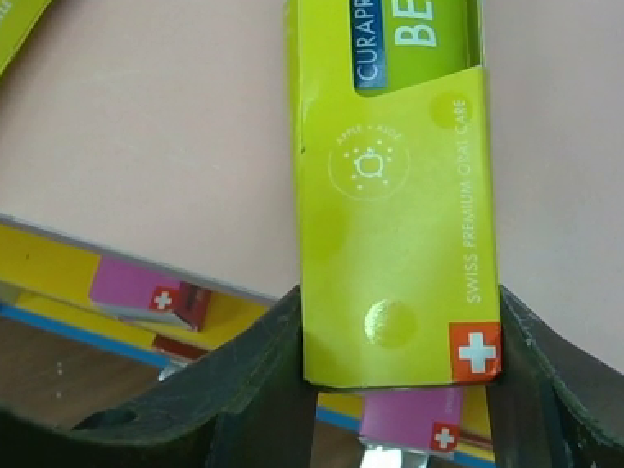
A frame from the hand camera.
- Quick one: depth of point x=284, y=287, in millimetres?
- 159 mm
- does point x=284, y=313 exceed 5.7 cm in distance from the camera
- yes
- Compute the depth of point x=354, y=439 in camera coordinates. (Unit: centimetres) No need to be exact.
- 53 cm
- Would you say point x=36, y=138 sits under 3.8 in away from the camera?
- no
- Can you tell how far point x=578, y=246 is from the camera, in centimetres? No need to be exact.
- 15 cm
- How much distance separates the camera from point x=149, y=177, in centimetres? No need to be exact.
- 18 cm
